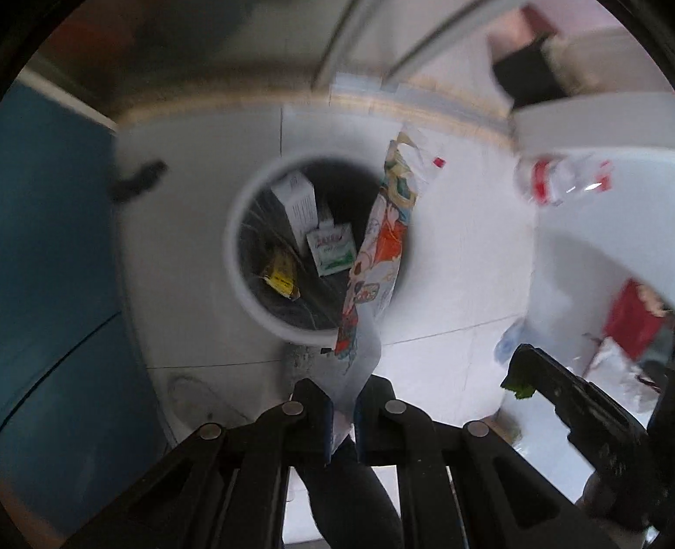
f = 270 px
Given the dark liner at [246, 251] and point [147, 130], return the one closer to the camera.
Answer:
the dark liner at [246, 251]
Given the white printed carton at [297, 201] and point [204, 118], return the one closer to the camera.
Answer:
the white printed carton at [297, 201]
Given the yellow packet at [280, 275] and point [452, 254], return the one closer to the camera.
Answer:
the yellow packet at [280, 275]
